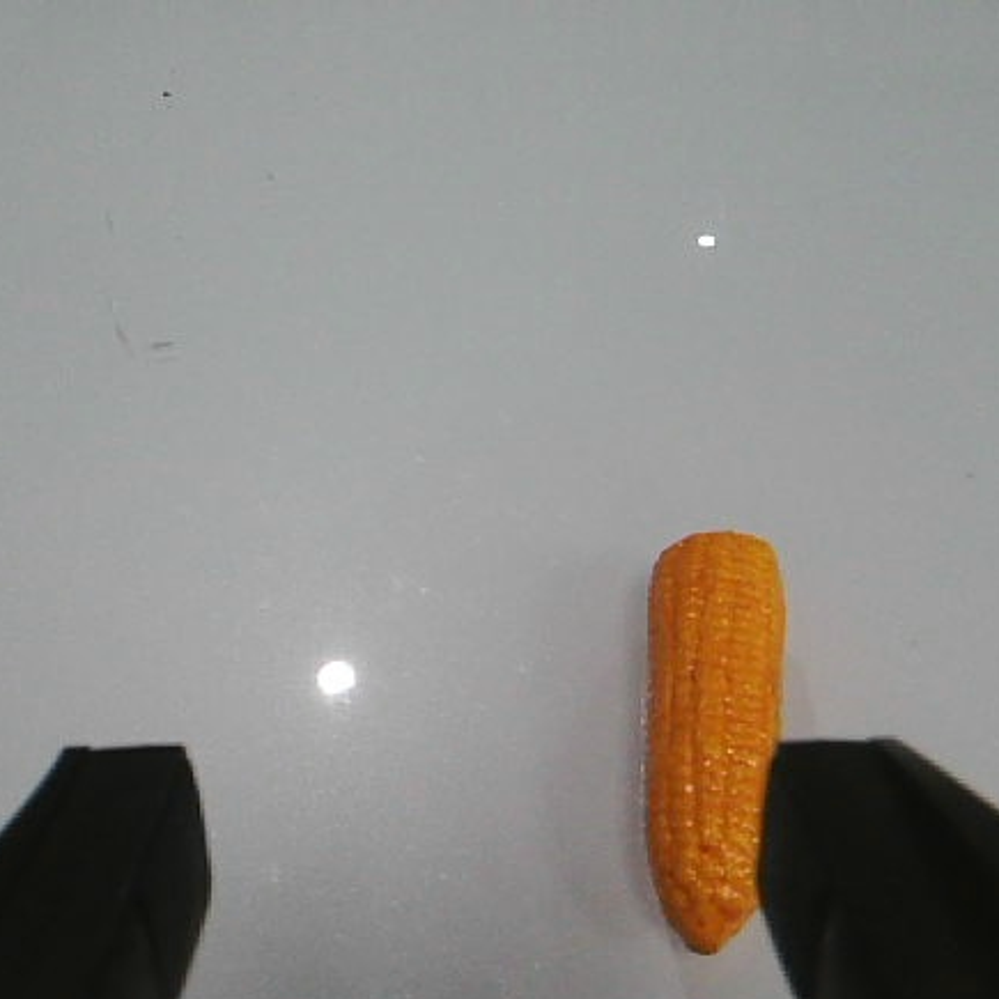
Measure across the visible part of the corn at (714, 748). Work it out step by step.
True size ≈ 13.1 cm
Opposite edges: (711, 952), (719, 534)
Size in pixels = √((719 - 711)² + (952 - 534)²) = 418 px
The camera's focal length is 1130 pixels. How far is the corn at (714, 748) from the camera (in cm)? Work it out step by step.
Depth = focal length · true size / size in pixels = 1130 · 13.1 / 418 = 35.4 cm
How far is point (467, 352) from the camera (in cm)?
50.0
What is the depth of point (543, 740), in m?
0.379
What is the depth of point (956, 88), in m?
0.601
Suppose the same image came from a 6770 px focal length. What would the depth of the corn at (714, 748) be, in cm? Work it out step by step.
Depth = focal length · true size / size in pixels = 6770 · 13.1 / 418 = 212.2 cm
